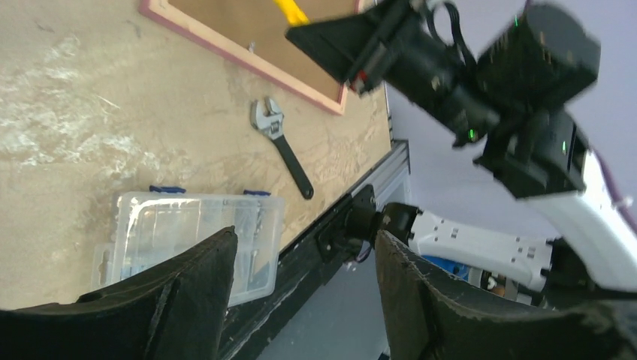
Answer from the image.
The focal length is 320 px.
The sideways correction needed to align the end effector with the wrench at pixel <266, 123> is 2.7 inches left.
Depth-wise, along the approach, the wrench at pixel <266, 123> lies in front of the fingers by 10.6 inches.
